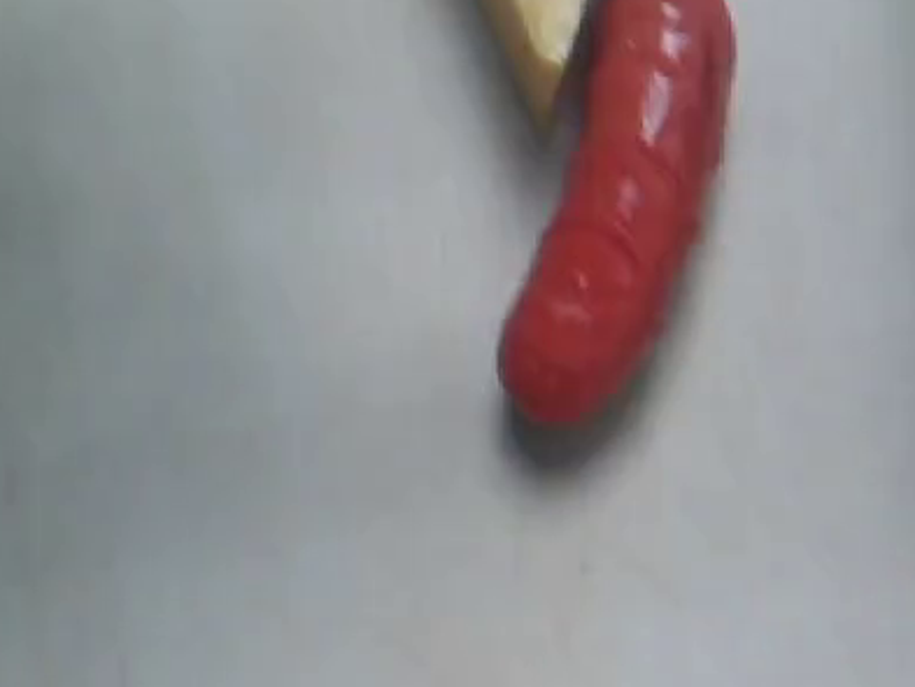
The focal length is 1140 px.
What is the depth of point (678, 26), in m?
0.208
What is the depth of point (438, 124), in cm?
23.3
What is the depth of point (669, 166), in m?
0.209
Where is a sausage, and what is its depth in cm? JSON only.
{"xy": [625, 203], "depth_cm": 20.7}
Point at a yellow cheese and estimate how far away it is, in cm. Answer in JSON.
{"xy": [536, 29], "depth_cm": 20.9}
